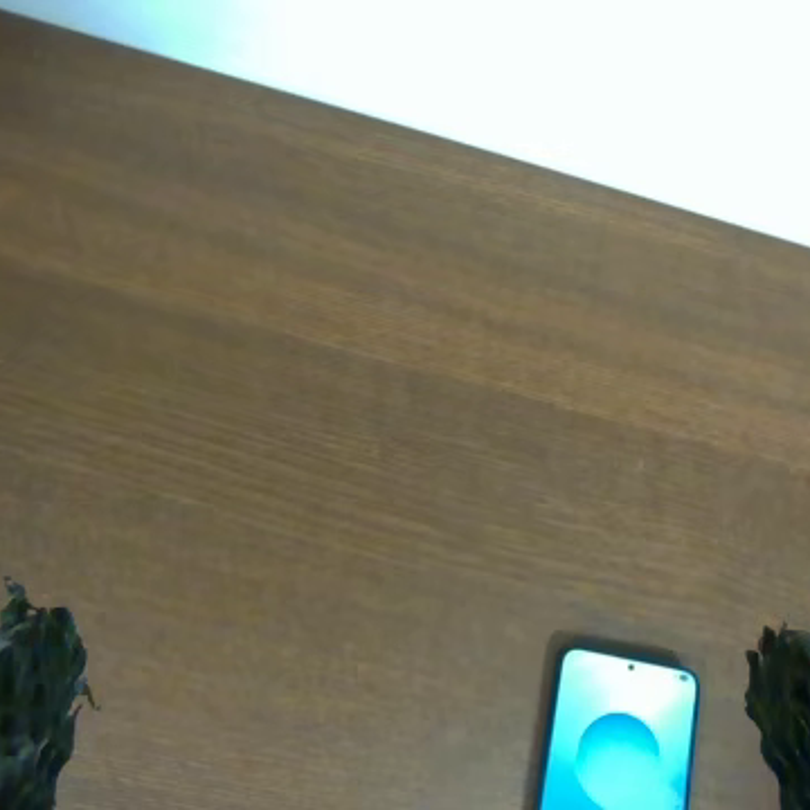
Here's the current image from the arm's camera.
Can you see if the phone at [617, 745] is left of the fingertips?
no

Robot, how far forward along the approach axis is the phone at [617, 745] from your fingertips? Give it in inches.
7.2 in

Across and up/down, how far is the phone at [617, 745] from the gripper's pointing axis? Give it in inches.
3.7 in to the right; 9.5 in down

